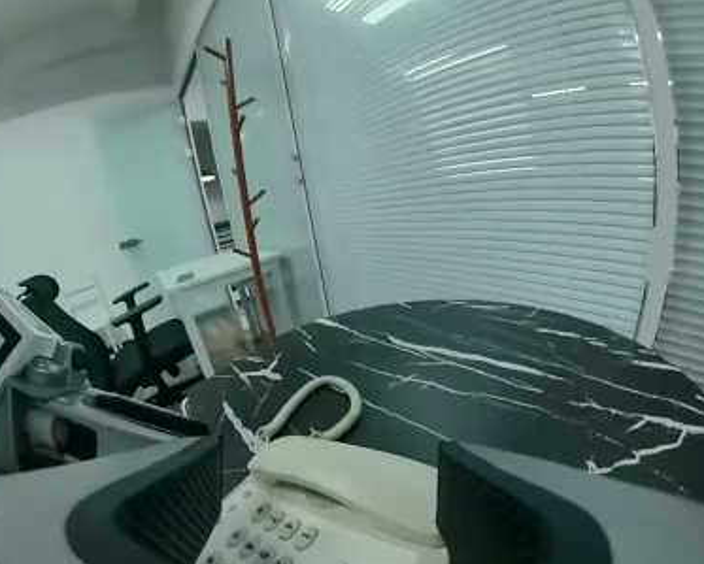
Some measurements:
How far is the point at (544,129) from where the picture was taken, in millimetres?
480 mm
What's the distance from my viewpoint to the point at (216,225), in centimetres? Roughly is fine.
284 cm
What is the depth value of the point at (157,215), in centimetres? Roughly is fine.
246 cm
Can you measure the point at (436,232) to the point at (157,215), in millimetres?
2803 mm
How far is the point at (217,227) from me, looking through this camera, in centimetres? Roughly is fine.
285 cm
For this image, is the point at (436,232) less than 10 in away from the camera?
no
